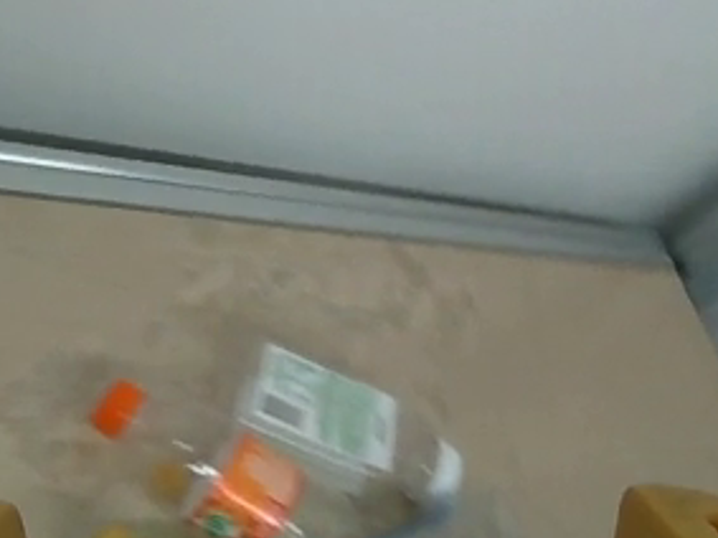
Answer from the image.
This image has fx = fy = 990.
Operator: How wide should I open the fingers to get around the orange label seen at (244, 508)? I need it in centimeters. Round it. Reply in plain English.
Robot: 5 cm or so.
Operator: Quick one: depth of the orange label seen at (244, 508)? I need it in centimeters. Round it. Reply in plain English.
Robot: Maybe 51 cm.
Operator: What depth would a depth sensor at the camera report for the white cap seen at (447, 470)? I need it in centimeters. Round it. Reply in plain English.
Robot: Somewhere near 61 cm.
